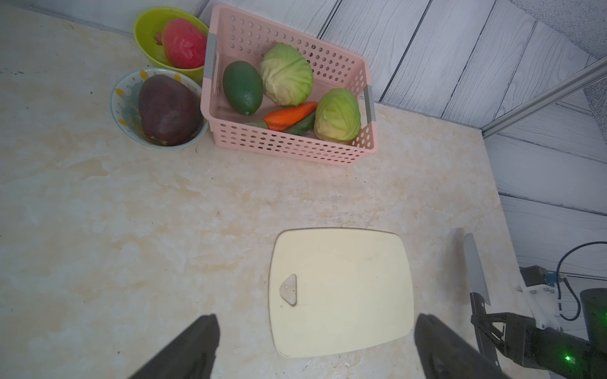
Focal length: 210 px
Compute the lateral displacement of the cutting board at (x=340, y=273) from the center of the fingertips. Answer in centimetres. Round it. Don't use digits. Answer: six centimetres to the right
The patterned bowl at (x=125, y=93) left of the gripper? Write 1 for yes and 0 for no. Answer: 1
What forward distance along the tool axis separates the fingertips from the cutting board (centimetres)? Round it. Don't use digits. Answer: twenty-two centimetres
How far forward until the jaws are level with the patterned bowl at (x=125, y=93) (centimetres)? Round it. Don't use digits. Answer: twenty-six centimetres
